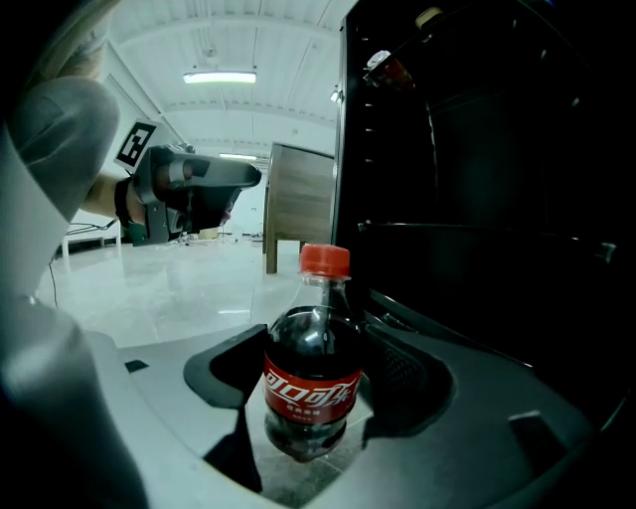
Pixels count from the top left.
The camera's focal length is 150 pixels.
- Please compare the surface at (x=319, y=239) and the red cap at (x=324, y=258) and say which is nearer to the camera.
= red cap at (x=324, y=258)
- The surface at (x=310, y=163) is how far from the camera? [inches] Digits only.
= 34.0
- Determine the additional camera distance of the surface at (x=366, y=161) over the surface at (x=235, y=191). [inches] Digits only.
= 3.1
